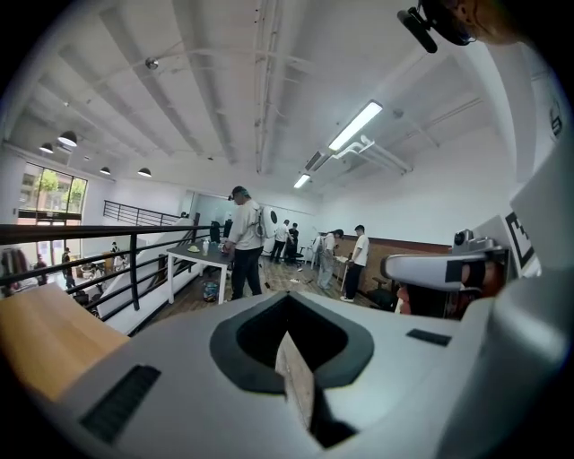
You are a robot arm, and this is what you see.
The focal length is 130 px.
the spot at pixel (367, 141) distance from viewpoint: 1.67 m
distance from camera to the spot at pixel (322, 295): 2.64 m
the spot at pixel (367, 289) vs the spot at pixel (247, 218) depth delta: 1.13 m
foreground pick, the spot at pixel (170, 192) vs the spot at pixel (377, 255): the spot at pixel (377, 255)
